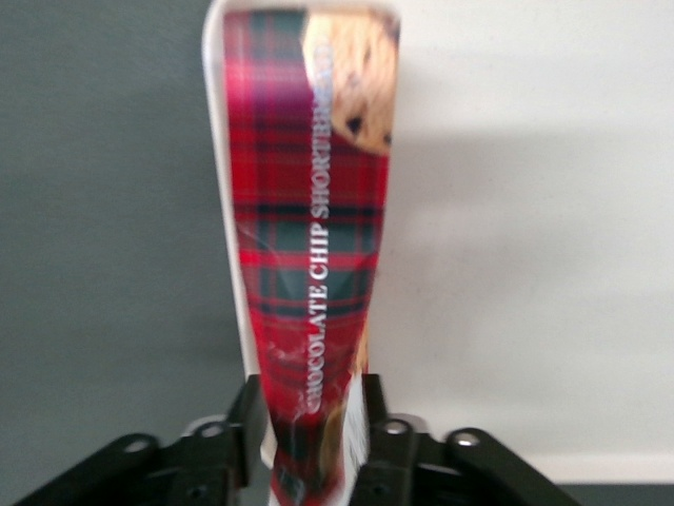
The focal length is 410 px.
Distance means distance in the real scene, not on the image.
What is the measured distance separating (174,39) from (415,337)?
179 millimetres

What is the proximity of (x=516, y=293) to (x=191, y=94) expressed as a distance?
181 millimetres

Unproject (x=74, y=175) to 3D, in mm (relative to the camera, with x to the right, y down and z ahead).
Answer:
(-124, -39, 189)

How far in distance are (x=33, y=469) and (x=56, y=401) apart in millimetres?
62

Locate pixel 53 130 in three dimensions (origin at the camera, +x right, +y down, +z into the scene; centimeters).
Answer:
(-12.8, -5.7, 18.2)

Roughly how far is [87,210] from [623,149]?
0.821 ft

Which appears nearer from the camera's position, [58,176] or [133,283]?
[58,176]

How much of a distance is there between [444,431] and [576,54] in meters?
0.203

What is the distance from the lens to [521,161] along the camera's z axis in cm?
18.4

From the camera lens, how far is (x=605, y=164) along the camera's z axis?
18.4 cm

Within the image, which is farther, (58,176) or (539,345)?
(539,345)

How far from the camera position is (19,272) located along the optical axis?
20.9cm

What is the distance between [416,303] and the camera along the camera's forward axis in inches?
8.31

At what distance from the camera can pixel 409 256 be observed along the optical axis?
0.202 m

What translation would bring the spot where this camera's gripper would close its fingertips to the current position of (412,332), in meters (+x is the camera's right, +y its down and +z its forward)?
(0.051, -0.013, 0.054)

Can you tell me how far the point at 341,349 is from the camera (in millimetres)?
112

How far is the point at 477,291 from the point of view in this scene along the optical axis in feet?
0.683

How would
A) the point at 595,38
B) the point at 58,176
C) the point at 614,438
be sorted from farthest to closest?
the point at 614,438 → the point at 58,176 → the point at 595,38

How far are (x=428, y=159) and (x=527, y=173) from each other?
4.6 cm

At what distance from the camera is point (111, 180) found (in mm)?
190

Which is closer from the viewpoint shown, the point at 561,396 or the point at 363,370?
the point at 363,370

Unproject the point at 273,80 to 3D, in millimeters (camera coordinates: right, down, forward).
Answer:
(-14, -37, 86)

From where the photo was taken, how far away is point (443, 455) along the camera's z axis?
0.108 meters

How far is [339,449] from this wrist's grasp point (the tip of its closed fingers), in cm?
3.7

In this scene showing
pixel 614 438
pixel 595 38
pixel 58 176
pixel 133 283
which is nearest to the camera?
pixel 595 38

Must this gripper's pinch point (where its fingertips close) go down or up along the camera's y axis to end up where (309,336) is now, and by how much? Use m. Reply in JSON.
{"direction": "up", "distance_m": 0.032}

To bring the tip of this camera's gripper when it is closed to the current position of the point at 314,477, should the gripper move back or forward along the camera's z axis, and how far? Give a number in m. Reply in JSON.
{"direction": "back", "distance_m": 0.035}
